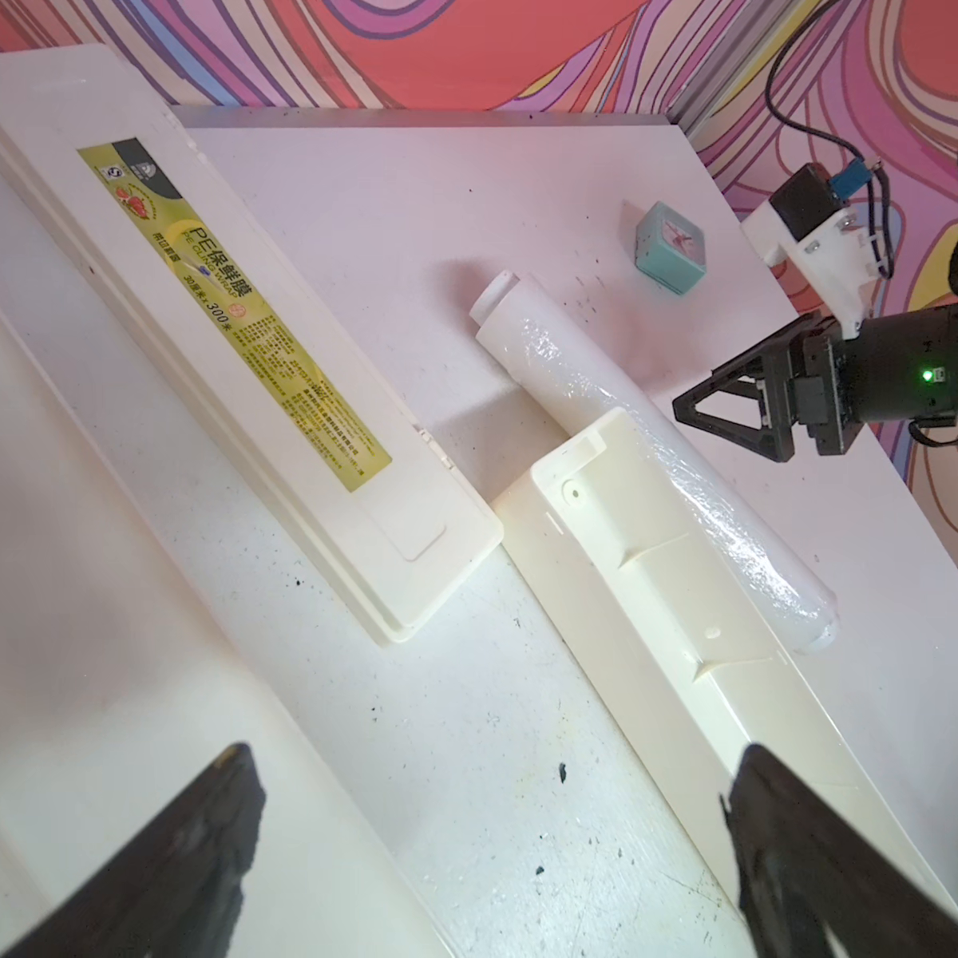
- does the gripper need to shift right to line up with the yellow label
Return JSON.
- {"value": false}
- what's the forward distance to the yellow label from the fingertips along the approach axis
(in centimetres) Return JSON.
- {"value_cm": 21.8}
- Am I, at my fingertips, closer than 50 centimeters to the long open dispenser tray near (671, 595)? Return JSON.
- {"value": true}
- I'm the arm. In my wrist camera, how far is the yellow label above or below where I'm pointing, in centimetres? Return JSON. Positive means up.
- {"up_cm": 1.4}
